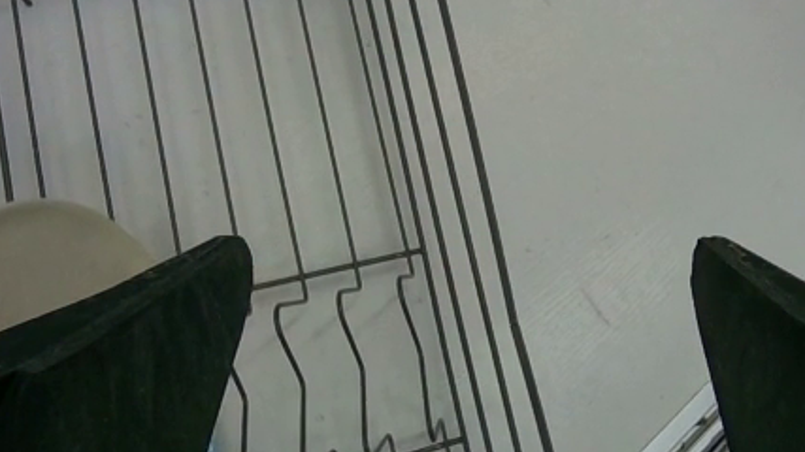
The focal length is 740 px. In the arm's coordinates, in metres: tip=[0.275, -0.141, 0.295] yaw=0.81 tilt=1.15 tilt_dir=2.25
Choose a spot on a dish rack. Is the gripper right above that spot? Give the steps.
Dish rack: pixel (187, 36)
Going straight down, the gripper lands at: (350, 321)
Error right in the picture ≈ -0.102 m
Error up in the picture ≈ 0.162 m
Picture right, in the arm's axes = (cos(yaw), sin(yaw)) = (cos(0.81), sin(0.81)) = (0.689, 0.724)
Picture up, in the arm's axes = (-sin(yaw), cos(yaw)) = (-0.724, 0.689)
Move = error right × picture right + error up × picture up = -0.102 × (0.689, 0.724) + 0.162 × (-0.724, 0.689) = (-0.188, 0.038) m
Target = tip + move = (0.275, -0.141) + (-0.188, 0.038) = (0.087, -0.103) m
Length of the move = √((-0.188)² + 0.038²) = 0.192 m
Lined up (within 0.02 m)? 0.192 ≥ 0.02, so no
